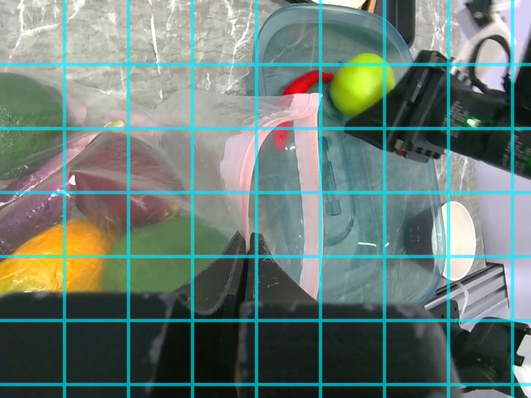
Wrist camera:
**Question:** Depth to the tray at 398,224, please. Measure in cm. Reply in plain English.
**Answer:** Roughly 50.6 cm.

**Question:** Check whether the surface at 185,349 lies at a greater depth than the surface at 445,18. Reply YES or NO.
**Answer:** NO

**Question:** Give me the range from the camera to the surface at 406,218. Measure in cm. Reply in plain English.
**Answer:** The camera is 51.6 cm from the surface at 406,218.

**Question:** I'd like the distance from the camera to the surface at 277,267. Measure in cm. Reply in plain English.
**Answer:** Somewhere near 10.0 cm.

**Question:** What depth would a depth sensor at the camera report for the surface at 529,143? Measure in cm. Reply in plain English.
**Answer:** It's roughly 24.3 cm from the lens.

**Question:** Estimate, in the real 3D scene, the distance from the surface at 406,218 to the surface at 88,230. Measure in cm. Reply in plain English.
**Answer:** I'd say 45.2 cm.

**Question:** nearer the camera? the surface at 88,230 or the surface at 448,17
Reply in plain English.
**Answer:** I'd say the surface at 88,230.

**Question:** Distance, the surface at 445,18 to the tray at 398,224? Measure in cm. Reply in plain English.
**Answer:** Estimated: 41.4 cm.

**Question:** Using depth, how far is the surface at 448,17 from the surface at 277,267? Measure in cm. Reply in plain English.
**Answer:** ~71.8 cm

